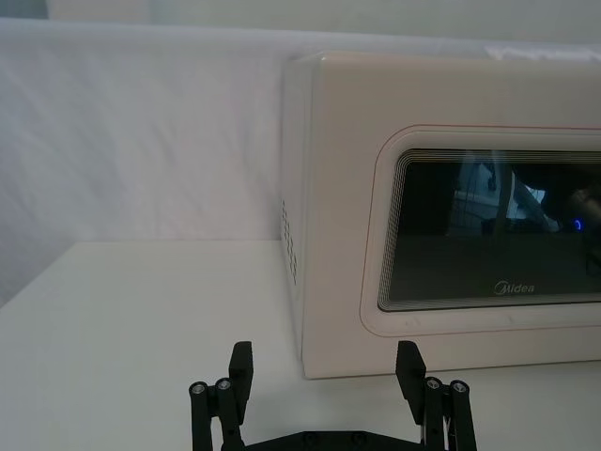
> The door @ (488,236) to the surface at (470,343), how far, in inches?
3.7
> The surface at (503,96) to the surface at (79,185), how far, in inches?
20.6
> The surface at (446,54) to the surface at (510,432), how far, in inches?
17.5
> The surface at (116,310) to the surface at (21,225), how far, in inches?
10.2
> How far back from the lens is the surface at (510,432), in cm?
26.4
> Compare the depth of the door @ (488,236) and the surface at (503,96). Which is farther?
door @ (488,236)
